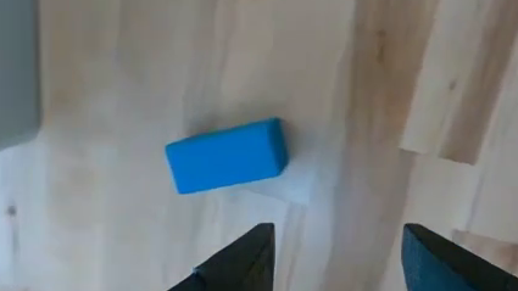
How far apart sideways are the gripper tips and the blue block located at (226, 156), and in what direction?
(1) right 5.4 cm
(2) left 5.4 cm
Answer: (2) left 5.4 cm
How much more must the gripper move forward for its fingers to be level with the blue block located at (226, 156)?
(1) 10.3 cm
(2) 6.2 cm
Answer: (1) 10.3 cm
